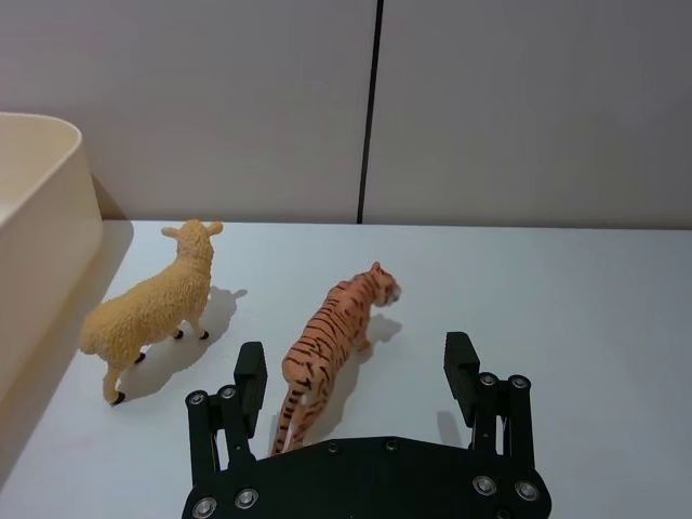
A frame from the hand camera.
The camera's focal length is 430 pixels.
Checking: how far is the striped orange tiger seen at (325,344) from my camera right now? [cm] Roughly is fine.

approx. 19 cm

Find out if the spot at pixel (434,116) is farther than 44 cm from the camera
True or false?

false

What is the true 3D distance from the spot at pixel (577,226) to the striped orange tiger seen at (325,344)? [cm] Roughly is fine.

approx. 31 cm

the spot at pixel (134,105) or the spot at pixel (577,226) nearer to camera

the spot at pixel (134,105)

what is distance between the spot at pixel (350,135) and the spot at pixel (370,425)
[cm] Roughly is fine.

approx. 20 cm

